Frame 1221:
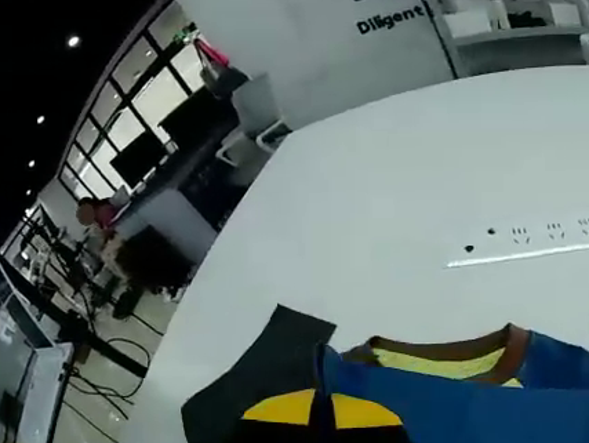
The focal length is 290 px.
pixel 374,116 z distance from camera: 0.686 meters
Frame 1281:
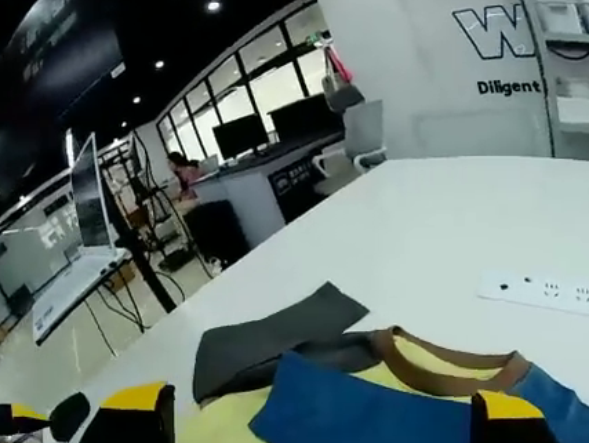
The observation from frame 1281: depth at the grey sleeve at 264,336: 0.320 meters
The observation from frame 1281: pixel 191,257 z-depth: 3.098 meters
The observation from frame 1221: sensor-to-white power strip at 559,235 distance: 0.206 meters
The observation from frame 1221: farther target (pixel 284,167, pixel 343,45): pixel 343,45
